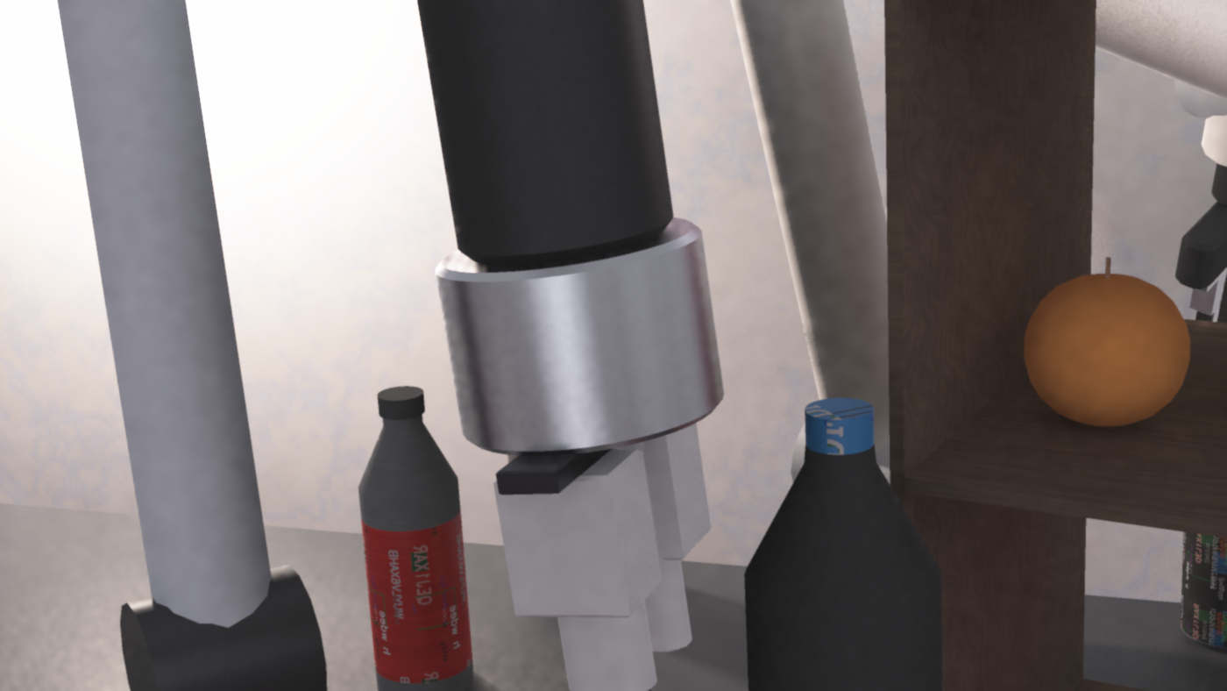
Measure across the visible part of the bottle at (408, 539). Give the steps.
Actual span: about 6.4 cm
Endpoints: (364, 544), (462, 535)
Apparent span = sqrt((462 - 364)^2 + (544 - 535)^2) = 98 px
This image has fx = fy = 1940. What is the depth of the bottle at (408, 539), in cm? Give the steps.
Depth = focal length * actual span / apparent span = 1940 * 6.4 / 98 = 126.7 cm
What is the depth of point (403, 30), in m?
1.761
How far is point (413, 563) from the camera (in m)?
1.248
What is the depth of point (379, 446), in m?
1.249
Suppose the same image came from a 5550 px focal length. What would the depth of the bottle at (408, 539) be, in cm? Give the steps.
Depth = focal length * actual span / apparent span = 5550 * 6.4 / 98 = 362.4 cm
